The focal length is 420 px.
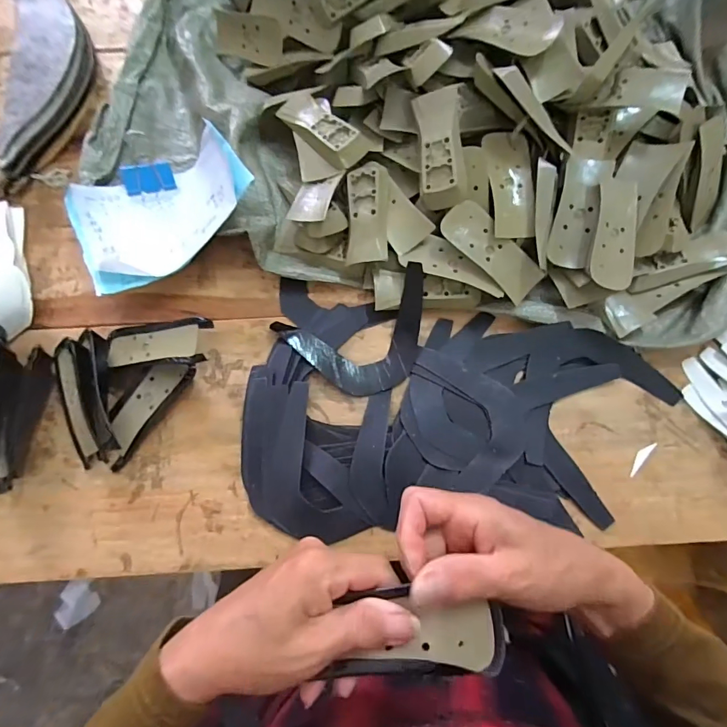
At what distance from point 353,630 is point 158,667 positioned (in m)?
0.102

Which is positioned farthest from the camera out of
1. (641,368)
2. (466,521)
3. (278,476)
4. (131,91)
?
(131,91)

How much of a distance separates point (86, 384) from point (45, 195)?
0.255 m

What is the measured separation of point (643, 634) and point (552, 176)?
35.8 cm

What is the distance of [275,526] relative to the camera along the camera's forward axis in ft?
1.217

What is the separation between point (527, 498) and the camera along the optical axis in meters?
0.375

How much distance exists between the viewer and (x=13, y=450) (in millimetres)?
377

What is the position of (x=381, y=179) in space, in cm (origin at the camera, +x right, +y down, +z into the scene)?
(1.8, -18.3, 41.5)

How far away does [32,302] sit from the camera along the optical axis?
42.1 centimetres

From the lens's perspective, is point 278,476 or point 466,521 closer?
point 466,521

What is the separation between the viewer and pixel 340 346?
418mm

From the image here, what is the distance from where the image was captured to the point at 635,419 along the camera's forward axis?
40.2 cm

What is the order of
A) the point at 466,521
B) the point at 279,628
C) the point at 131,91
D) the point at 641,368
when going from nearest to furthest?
the point at 279,628
the point at 466,521
the point at 641,368
the point at 131,91

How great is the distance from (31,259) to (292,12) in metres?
0.394

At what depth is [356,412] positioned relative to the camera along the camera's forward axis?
401 millimetres

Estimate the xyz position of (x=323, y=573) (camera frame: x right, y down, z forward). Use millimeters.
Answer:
(-22, 113, 225)

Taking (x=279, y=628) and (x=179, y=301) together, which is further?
(x=179, y=301)

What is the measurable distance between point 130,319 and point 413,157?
33.8 cm

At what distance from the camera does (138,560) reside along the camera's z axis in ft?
1.195

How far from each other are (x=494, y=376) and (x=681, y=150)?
10.39 inches

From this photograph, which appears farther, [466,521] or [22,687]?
[22,687]

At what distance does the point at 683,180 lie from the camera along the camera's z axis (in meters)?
0.433

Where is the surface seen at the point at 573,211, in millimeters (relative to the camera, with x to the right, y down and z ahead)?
(200, -145, 399)
